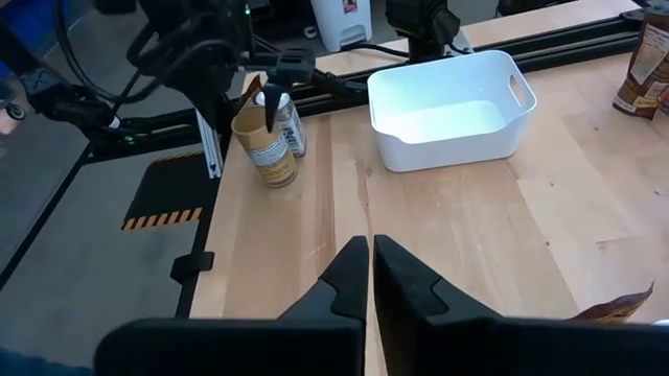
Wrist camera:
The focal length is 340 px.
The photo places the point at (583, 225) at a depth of 37.0 cm.
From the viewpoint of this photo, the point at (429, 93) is 51.2 cm away.
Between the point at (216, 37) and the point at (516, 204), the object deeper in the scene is the point at (516, 204).
